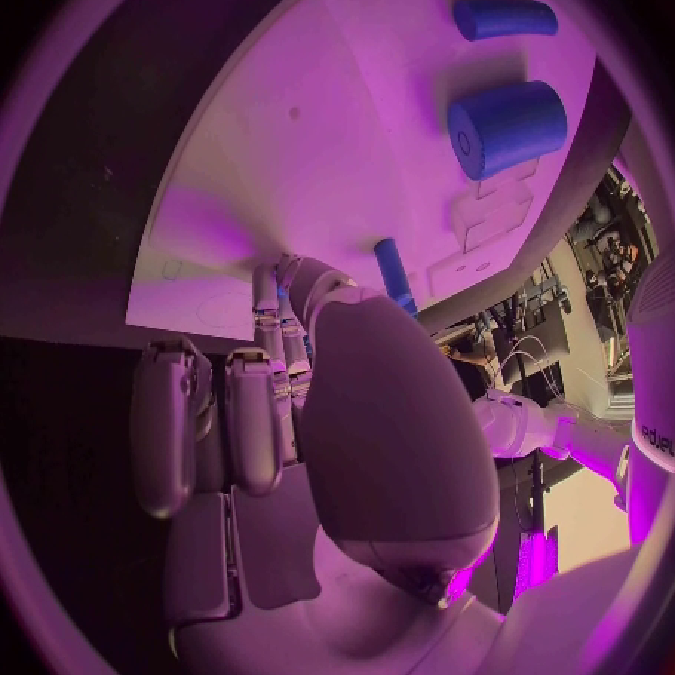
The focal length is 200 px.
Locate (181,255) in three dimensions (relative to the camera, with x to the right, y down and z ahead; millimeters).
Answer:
(-94, -40, 95)

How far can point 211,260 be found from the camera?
0.360 feet

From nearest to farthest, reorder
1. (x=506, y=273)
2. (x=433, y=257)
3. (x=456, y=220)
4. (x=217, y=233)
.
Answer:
(x=217, y=233) → (x=456, y=220) → (x=433, y=257) → (x=506, y=273)

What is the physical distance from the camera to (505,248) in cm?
20.7

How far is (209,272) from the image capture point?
125 millimetres

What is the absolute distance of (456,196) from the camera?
123mm

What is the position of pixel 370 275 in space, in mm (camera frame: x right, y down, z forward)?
(32, -49, 193)

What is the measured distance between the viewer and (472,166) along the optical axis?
0.230 feet

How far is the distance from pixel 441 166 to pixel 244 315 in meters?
0.200

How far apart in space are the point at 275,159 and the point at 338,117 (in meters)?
0.032

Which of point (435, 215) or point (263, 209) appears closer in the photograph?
point (263, 209)

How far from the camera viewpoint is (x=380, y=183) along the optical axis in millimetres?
104

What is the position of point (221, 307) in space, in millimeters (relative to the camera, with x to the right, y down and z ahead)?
(-109, -23, 169)

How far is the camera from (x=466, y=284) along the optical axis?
29.3cm

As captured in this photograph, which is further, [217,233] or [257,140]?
[217,233]

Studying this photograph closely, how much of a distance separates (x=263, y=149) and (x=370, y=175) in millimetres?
59

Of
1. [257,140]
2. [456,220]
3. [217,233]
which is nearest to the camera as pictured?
[257,140]

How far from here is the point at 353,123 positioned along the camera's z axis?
7.1cm

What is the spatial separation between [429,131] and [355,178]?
0.152ft

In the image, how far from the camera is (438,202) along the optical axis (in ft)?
0.414

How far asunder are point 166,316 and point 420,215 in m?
0.230

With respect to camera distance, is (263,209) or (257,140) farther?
(263,209)

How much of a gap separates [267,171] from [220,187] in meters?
0.024
